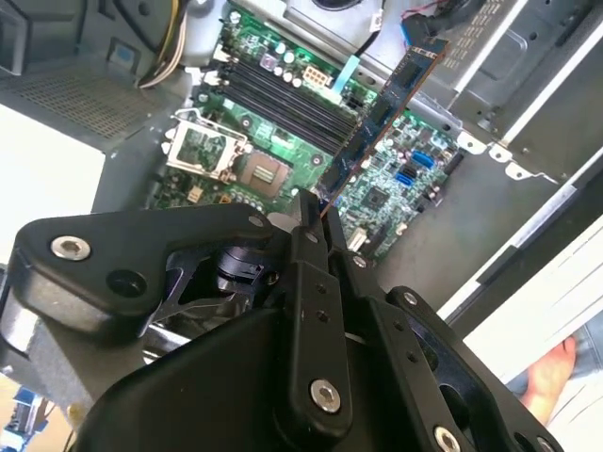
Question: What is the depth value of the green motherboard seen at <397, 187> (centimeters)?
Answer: 37.2 cm

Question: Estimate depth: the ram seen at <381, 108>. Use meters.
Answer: 0.145 m

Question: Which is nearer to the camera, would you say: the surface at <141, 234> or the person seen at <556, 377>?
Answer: the surface at <141, 234>

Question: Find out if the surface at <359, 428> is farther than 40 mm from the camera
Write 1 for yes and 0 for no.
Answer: 1

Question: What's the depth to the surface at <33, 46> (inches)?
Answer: 10.0 in

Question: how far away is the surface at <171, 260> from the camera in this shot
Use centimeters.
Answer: 8.4 cm

